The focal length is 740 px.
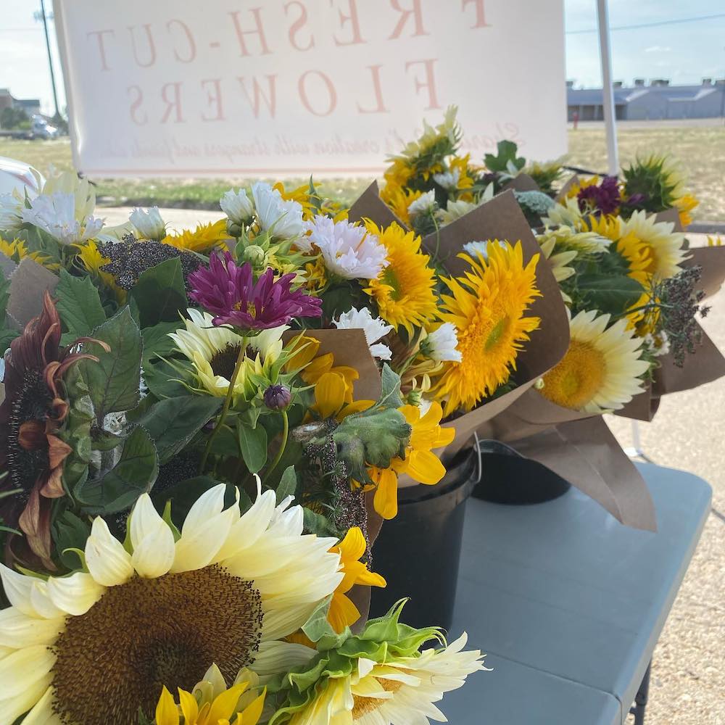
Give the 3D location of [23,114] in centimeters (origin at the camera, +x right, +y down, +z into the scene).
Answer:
(-325, -237, 714)

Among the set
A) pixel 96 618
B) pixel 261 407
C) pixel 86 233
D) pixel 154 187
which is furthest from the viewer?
pixel 154 187

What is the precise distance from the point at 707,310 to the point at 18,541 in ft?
2.66

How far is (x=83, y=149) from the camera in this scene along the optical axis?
91.7 inches

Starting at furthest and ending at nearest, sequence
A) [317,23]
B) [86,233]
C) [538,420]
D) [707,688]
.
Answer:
1. [317,23]
2. [707,688]
3. [538,420]
4. [86,233]

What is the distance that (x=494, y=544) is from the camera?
2.77ft

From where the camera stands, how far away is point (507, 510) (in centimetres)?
92

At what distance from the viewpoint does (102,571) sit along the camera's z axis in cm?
25

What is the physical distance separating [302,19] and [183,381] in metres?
1.71

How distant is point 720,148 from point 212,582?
796 cm

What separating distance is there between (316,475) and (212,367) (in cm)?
8

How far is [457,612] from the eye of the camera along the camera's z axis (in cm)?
73

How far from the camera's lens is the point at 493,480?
92 centimetres

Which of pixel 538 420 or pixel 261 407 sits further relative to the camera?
pixel 538 420

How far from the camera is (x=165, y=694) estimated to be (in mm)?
266

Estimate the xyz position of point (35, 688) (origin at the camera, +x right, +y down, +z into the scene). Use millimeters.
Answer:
(-117, 117, 267)

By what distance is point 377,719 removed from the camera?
320 millimetres

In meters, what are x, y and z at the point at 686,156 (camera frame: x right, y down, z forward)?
(2.88, -1.83, 6.61)

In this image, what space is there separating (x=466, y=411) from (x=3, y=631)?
1.28 ft

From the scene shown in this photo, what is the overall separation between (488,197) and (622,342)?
220mm

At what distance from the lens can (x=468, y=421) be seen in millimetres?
551

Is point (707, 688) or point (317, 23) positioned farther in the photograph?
point (317, 23)

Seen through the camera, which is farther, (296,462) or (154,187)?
(154,187)
